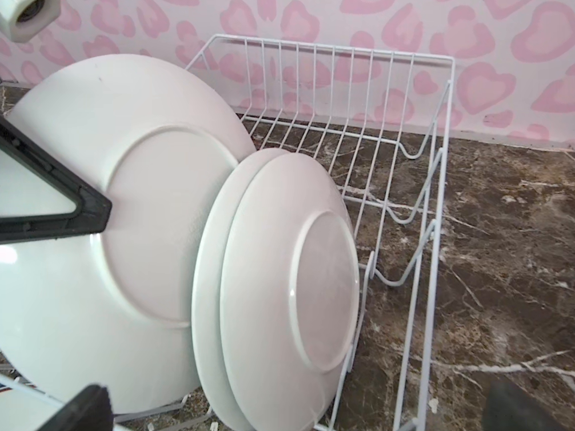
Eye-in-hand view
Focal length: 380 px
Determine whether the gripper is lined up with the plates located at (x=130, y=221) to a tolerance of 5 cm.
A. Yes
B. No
B

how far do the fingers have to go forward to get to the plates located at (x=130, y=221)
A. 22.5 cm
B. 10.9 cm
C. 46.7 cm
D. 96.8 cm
B

